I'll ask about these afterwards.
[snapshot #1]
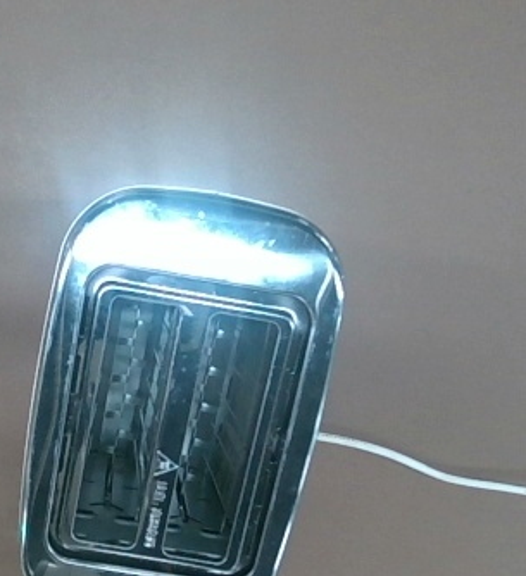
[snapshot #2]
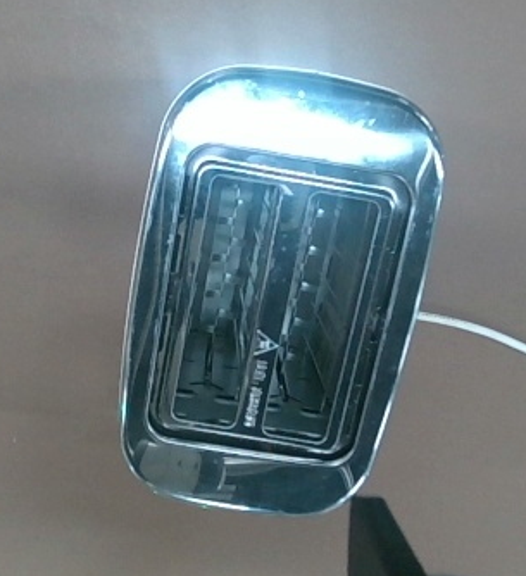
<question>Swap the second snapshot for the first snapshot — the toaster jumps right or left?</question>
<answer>left</answer>
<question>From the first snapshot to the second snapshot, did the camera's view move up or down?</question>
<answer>down</answer>
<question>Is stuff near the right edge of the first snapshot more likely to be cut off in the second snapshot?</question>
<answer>yes</answer>
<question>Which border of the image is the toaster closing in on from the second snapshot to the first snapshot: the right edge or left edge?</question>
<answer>left edge</answer>
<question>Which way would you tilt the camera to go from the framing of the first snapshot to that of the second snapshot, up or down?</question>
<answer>down</answer>
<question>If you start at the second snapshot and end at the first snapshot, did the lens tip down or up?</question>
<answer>up</answer>
